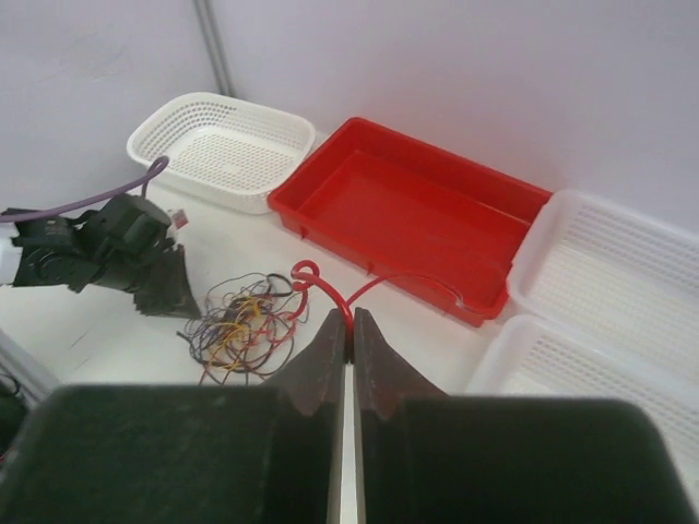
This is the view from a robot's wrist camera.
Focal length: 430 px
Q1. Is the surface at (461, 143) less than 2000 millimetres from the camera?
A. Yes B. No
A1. A.

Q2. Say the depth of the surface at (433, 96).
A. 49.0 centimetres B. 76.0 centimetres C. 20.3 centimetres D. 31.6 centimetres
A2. B.

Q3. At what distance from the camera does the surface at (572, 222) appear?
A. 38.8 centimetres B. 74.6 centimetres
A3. B.

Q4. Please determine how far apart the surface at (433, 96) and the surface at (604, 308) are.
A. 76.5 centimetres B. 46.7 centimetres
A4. B.

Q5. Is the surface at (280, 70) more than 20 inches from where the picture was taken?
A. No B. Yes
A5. B.

